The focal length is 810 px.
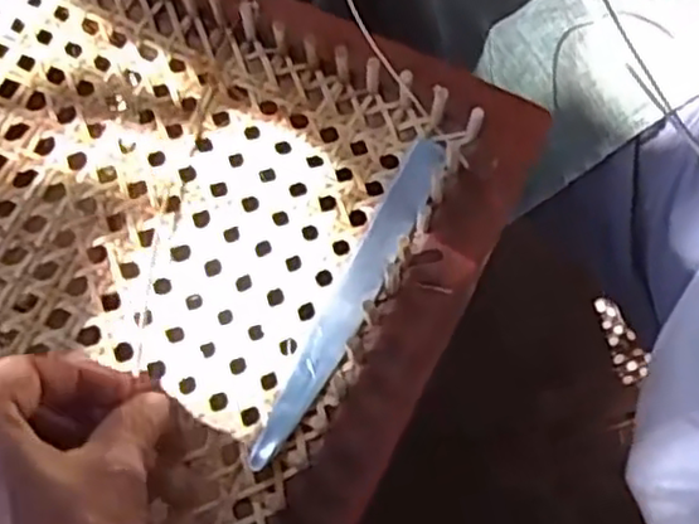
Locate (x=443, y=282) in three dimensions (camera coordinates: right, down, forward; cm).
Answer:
(3.8, 0.8, 32.7)

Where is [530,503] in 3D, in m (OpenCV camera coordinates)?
(0.180, 0.239, 0.796)

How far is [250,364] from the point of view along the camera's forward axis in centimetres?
32.0

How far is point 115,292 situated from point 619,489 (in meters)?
0.633

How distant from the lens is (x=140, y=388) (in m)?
0.312

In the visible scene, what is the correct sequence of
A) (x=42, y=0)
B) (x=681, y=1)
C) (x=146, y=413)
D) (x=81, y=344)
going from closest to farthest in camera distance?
(x=146, y=413) < (x=81, y=344) < (x=42, y=0) < (x=681, y=1)

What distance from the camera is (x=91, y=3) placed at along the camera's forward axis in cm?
37.4

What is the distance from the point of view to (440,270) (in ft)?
1.078

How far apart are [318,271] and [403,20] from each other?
0.372 metres

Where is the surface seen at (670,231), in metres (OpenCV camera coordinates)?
(0.190, -0.018, 0.471)

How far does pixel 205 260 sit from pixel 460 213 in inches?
4.19

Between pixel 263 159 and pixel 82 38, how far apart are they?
0.335ft

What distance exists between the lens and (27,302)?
33.3cm

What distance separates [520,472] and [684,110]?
0.466m

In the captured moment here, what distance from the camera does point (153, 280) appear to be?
0.333m

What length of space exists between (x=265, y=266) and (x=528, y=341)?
59.8 cm

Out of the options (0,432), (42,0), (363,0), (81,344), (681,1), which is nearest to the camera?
(0,432)

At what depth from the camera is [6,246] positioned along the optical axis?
34.0cm

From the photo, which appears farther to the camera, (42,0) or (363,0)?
(363,0)

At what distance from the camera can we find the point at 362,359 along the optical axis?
319 millimetres

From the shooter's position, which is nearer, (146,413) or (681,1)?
(146,413)

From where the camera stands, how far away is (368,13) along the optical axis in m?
0.631

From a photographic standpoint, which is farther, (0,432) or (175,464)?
(175,464)
